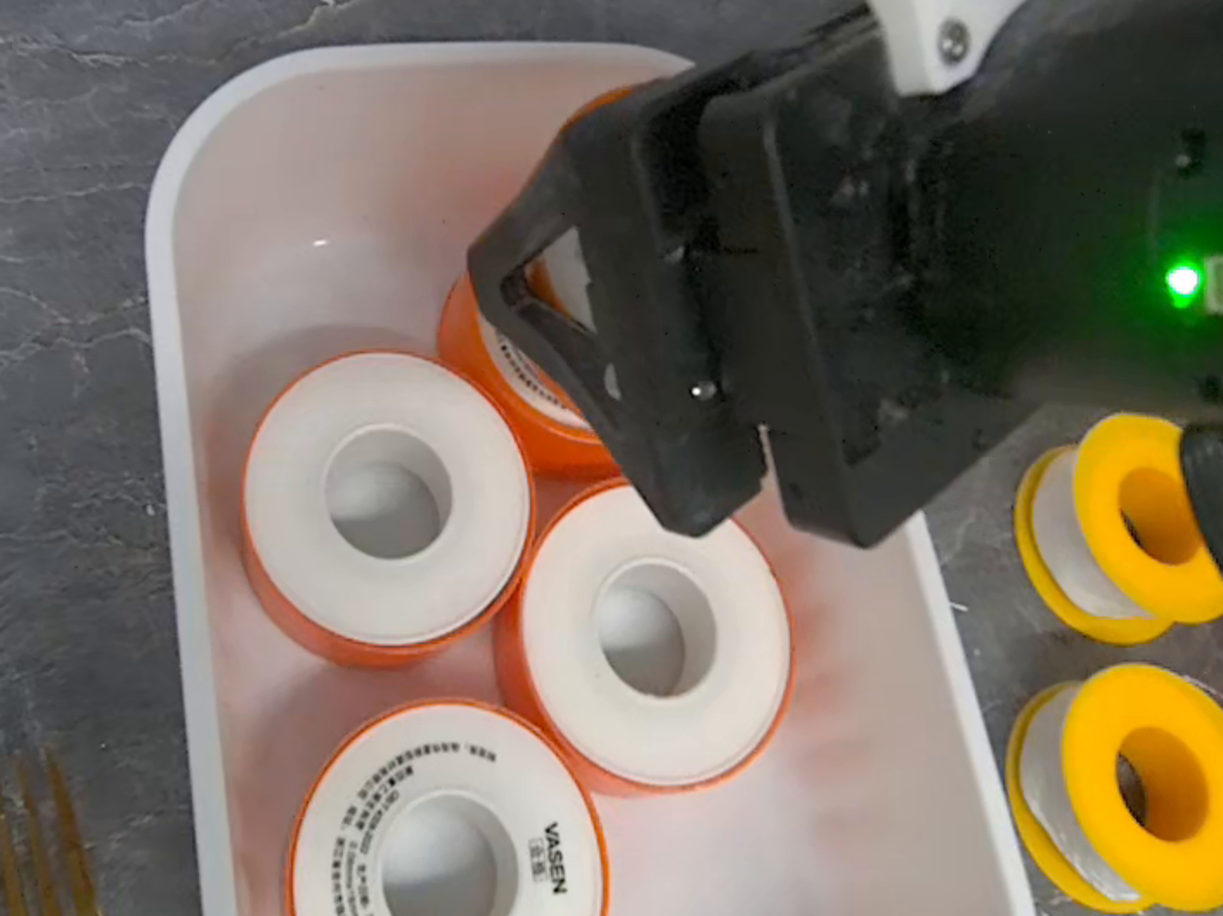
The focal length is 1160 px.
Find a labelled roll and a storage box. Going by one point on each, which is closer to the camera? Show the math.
Labelled roll: at (449, 878), depth ≈ 25.9 cm
Storage box: at (193, 499), depth ≈ 23.0 cm
Comparison: 23.0 < 25.9
Closer: storage box
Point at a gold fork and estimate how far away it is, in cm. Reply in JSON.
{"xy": [33, 915], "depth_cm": 25.5}
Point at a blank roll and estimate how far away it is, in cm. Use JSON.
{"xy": [388, 509], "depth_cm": 28.9}
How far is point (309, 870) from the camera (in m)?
0.246
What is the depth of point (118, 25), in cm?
33.8
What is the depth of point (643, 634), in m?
0.296
